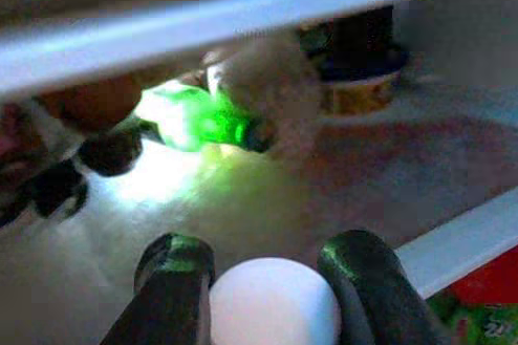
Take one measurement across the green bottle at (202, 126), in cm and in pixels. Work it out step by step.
True size ~ 5.3 cm
Opposite edges: (196, 150), (211, 96)
Apparent size = sqrt((211 - 196)**2 + (150 - 96)**2) = 56 px
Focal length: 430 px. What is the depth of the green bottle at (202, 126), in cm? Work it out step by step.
Depth = focal length * true size / apparent size = 430 * 5.3 / 56 = 40.7 cm
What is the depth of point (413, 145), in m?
0.36
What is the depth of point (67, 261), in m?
0.29
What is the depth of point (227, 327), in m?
0.08
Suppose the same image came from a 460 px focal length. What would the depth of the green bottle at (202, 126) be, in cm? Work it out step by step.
Depth = focal length * true size / apparent size = 460 * 5.3 / 56 = 43.5 cm
